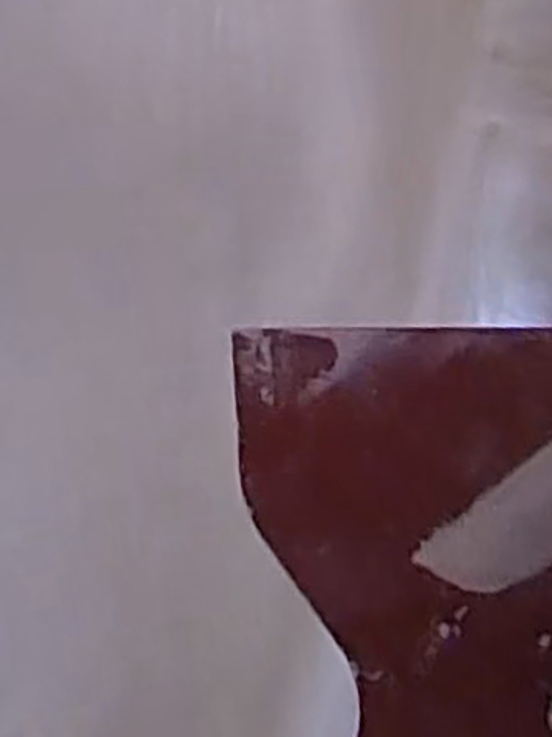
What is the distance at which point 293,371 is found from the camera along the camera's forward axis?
1.051 ft

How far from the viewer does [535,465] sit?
0.32 metres

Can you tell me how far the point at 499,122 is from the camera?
1.94 m

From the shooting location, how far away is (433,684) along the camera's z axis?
11.61 inches

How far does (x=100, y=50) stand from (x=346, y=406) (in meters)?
0.24

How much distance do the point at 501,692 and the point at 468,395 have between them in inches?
3.28

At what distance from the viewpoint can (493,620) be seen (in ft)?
1.00

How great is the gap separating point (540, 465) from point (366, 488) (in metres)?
0.05

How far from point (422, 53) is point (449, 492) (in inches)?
66.21

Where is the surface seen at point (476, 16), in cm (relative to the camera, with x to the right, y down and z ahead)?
(34.5, -60.5, 186.8)

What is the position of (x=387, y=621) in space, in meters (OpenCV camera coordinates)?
(0.030, 0.067, 0.300)

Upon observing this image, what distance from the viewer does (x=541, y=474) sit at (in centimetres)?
32.3

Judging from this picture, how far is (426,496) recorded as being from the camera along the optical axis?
1.035 ft

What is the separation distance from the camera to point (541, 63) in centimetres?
191.4

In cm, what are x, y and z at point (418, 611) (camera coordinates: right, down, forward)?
(3.8, 6.4, 30.0)

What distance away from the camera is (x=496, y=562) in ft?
1.02

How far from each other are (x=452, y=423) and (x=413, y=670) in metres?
0.07

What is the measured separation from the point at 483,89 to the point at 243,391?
1723mm
